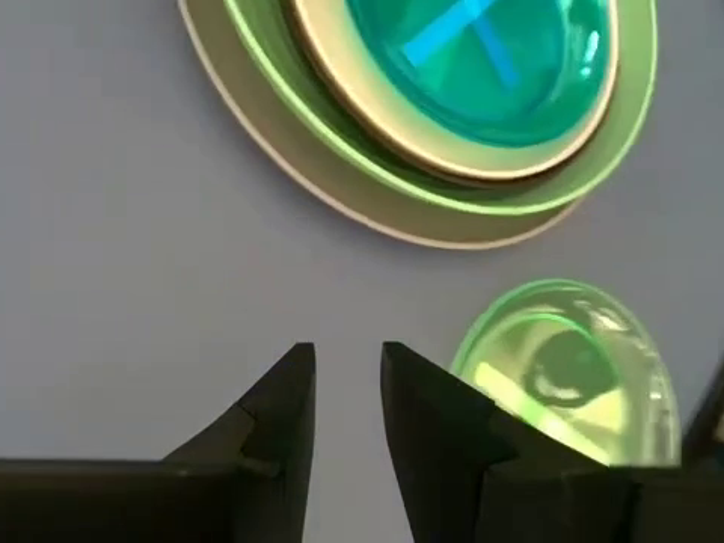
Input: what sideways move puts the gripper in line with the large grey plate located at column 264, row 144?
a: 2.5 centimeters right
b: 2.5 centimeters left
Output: b: 2.5 centimeters left
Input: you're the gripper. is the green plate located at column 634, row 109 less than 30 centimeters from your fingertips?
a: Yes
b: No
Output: a: Yes
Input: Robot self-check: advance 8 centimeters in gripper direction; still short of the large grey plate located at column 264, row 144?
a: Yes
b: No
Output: a: Yes
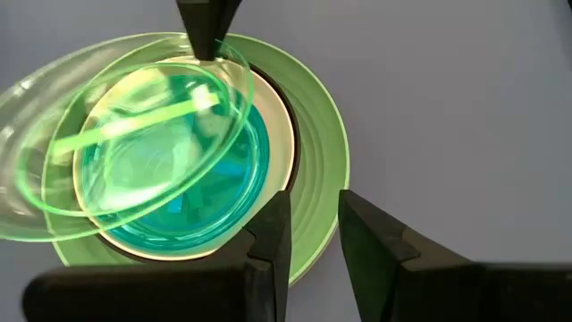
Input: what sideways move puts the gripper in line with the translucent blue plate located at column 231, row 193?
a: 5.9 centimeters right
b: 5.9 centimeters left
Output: b: 5.9 centimeters left
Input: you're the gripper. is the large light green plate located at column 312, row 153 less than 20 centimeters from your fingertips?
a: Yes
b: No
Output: a: Yes
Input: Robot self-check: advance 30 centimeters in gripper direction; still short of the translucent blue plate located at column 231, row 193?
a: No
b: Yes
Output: a: No
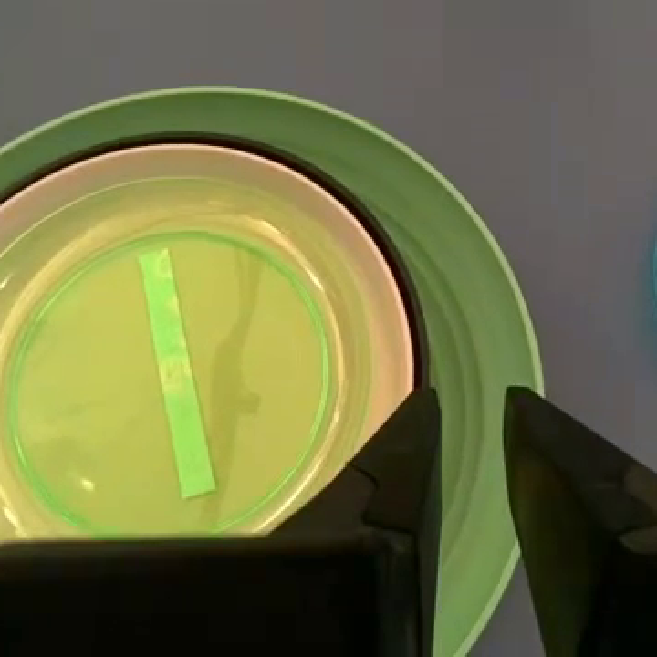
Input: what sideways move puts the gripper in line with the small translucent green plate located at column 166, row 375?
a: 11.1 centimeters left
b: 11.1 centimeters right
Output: a: 11.1 centimeters left
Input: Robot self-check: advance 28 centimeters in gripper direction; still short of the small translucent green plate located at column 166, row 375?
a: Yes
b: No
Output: b: No
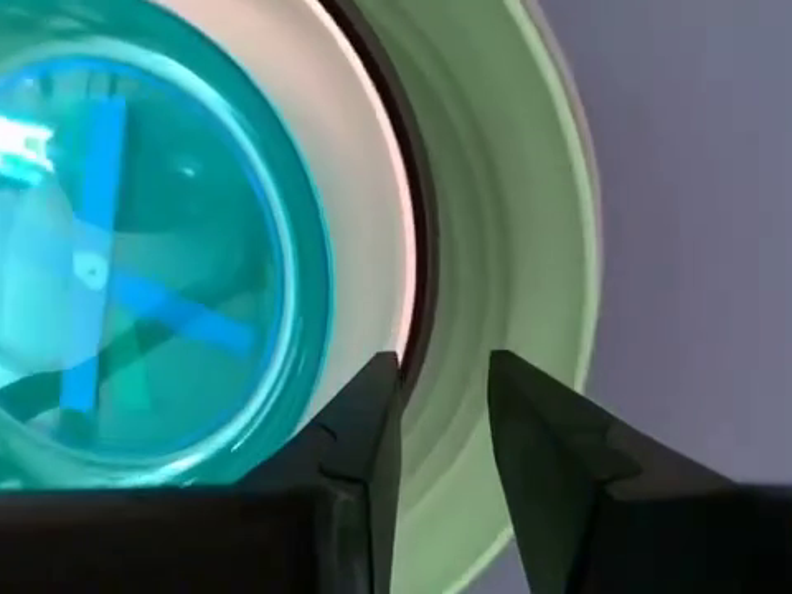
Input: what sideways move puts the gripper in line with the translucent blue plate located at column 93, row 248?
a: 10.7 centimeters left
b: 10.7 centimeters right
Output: a: 10.7 centimeters left
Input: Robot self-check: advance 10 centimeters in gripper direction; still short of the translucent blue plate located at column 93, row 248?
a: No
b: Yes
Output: a: No
